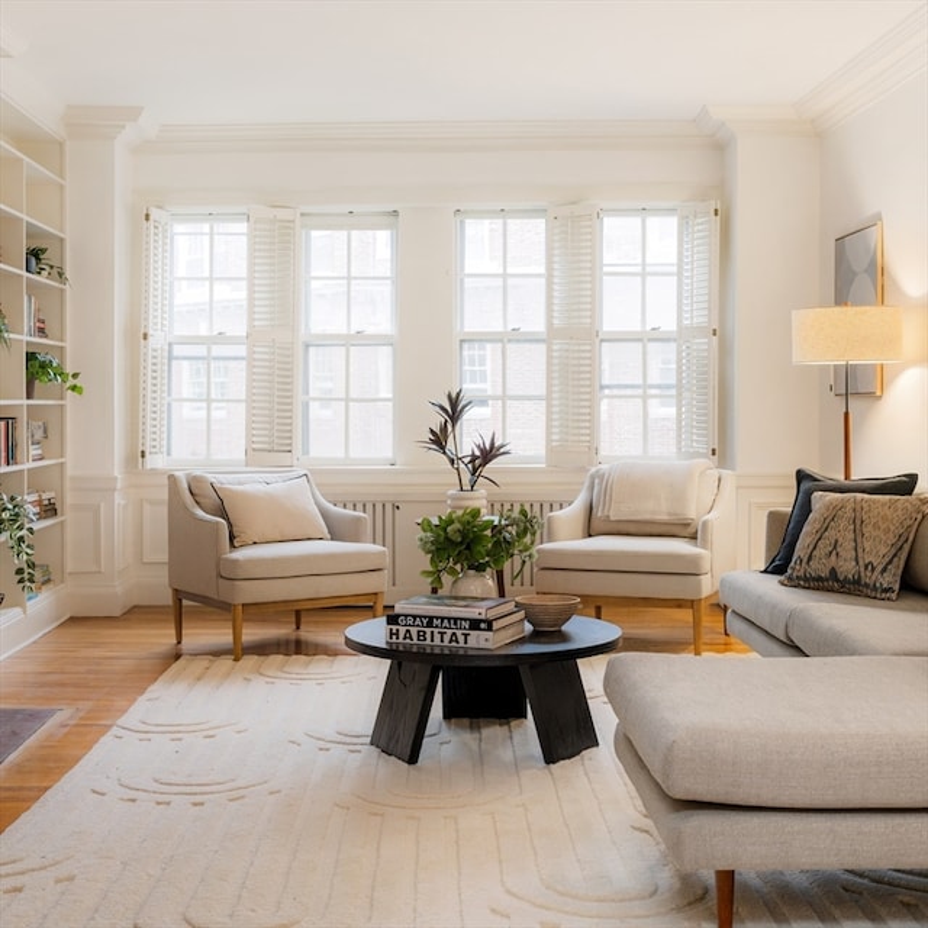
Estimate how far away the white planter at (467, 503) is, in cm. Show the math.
Opposite edges: (446, 501), (488, 501)
Real size ≈ 21.4 cm
Size in the image = 488 − 446 = 42 px
Focal length ≈ 1080 px
Depth = focal length × real size / size in the image = 1080 × 21.4 / 42 = 550.3 cm
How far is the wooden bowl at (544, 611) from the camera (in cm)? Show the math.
Opposite edges: (516, 601), (581, 601)
Real size ≈ 21.3 cm
Size in the image = 581 − 516 = 65 px
Depth = focal length × real size / size in the image = 1080 × 21.3 / 65 = 353.9 cm
